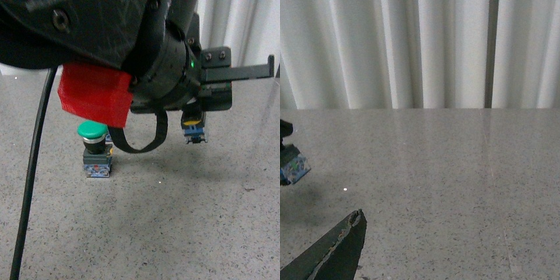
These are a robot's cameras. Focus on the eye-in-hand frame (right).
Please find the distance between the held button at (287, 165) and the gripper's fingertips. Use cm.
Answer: roughly 27.4 centimeters
